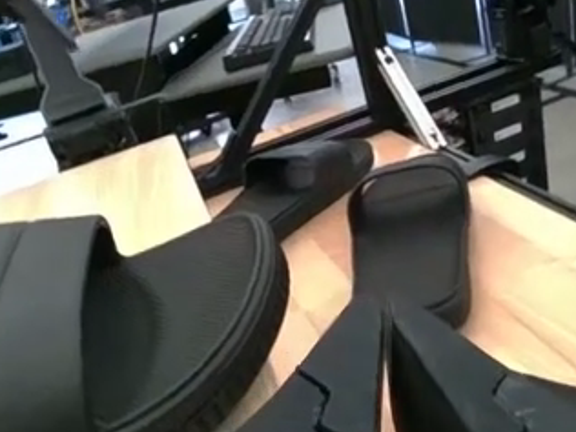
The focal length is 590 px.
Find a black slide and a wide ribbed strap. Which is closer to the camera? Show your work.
Black slide: at (301, 175), depth ≈ 62.0 cm
Wide ribbed strap: at (33, 361), depth ≈ 14.6 cm
Comparison: 14.6 < 62.0
Answer: wide ribbed strap
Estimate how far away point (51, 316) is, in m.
0.154
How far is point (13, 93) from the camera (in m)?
1.107
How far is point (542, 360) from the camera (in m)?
0.361
